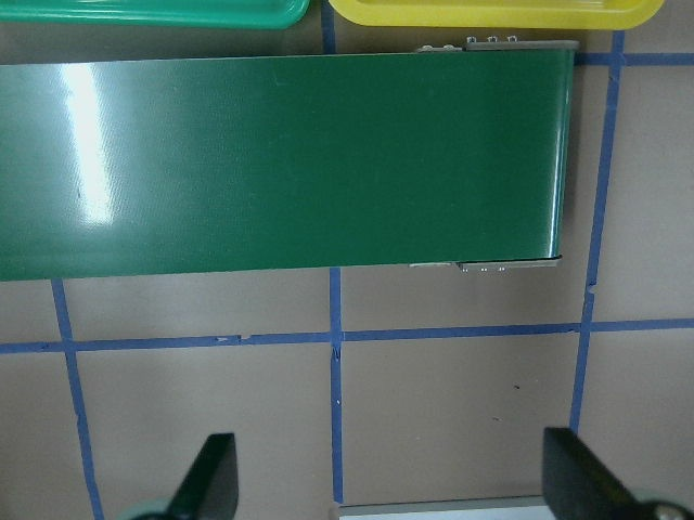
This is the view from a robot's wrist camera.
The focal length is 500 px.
Question: Checking: how far is the point at column 162, row 206 from my camera right now (cm)?
Answer: 36.5 centimetres

Question: Where along the depth axis is the point at column 291, row 99, counting from the camera (cm)?
Answer: 35.0 centimetres

Question: Is it more than 70 centimetres from the camera to the point at column 120, row 36?
Answer: no

Question: What's the spatial distance between the point at column 120, row 36 and the point at column 426, row 325 (cm)?
Answer: 35.4 centimetres

Question: Is the camera more than 20 centimetres away from the point at column 440, row 154?
Answer: yes

Question: distance from camera to the point at column 448, row 26 (cm)?
Answer: 40.4 centimetres

Question: Tell me how far into the scene the point at column 426, row 325 sits, measured from the camera. (in cm)
Answer: 47.2 centimetres

Question: how far away is the point at column 440, row 154 from the point at column 291, row 99
(in cm)
Answer: 11.3 centimetres

